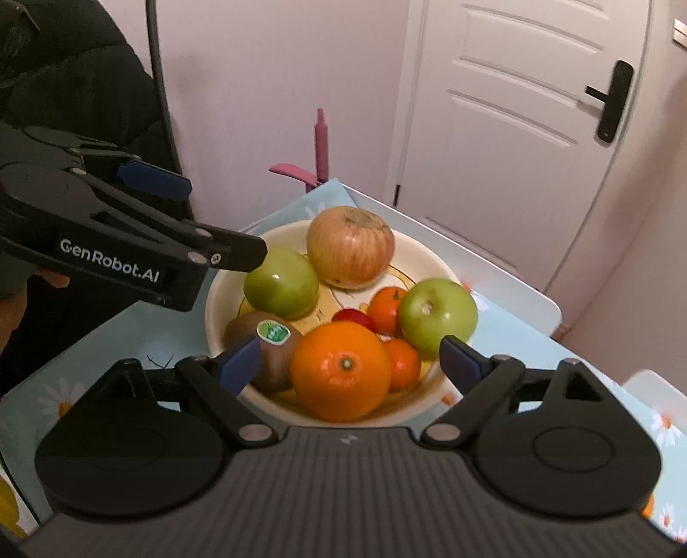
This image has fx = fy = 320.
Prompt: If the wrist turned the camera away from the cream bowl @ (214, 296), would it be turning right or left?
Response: right

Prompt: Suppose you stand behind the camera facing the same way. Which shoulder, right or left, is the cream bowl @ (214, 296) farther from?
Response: right

